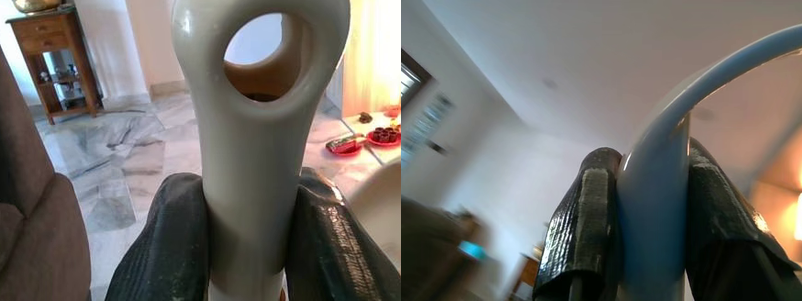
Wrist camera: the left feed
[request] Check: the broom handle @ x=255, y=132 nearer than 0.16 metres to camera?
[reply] Yes.
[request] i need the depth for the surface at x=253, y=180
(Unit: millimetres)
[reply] About 71 millimetres from the camera.
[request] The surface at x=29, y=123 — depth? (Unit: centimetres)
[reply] 88.9 centimetres from the camera.
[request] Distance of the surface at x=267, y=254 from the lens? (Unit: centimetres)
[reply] Maybe 8.3 centimetres.
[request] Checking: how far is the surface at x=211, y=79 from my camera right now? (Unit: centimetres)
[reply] Depth: 6.3 centimetres.
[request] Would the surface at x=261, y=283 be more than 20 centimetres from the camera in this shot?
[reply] No.
